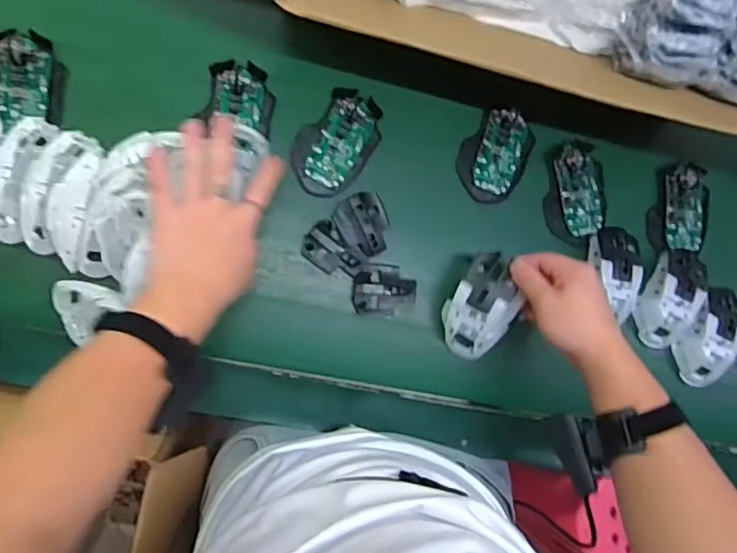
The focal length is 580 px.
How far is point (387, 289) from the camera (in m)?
0.60
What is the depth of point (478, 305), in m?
0.58
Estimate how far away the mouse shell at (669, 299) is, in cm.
65.5
